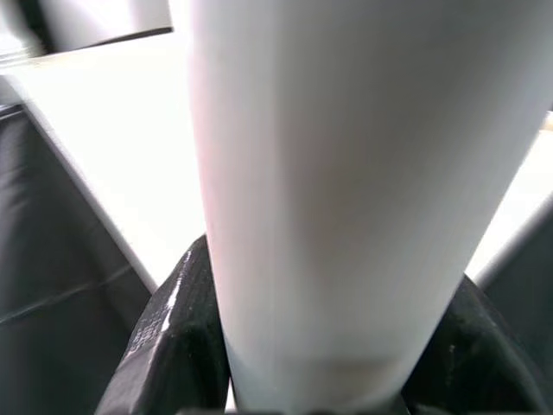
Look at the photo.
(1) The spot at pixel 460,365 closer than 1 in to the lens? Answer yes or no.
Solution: No.
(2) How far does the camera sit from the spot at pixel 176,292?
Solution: Roughly 2.4 in.
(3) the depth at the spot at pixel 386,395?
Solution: Approximately 2.3 in.
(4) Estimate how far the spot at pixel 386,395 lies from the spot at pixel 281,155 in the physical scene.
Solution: Roughly 1.8 in in a straight line.
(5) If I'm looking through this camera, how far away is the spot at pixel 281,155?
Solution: Around 1.9 in.
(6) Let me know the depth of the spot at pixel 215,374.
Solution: 2.4 in from the camera.
